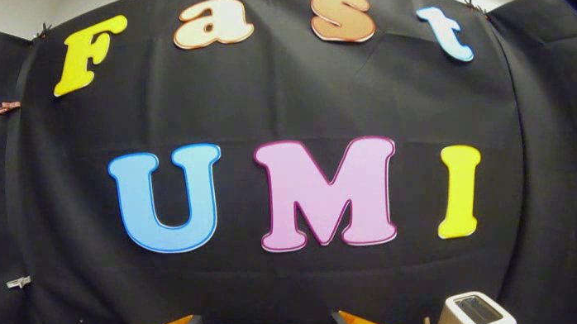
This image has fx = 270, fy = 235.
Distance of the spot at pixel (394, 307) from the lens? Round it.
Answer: 65 centimeters
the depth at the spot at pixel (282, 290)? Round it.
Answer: 65 centimeters
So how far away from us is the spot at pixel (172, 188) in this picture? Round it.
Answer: 66 centimeters
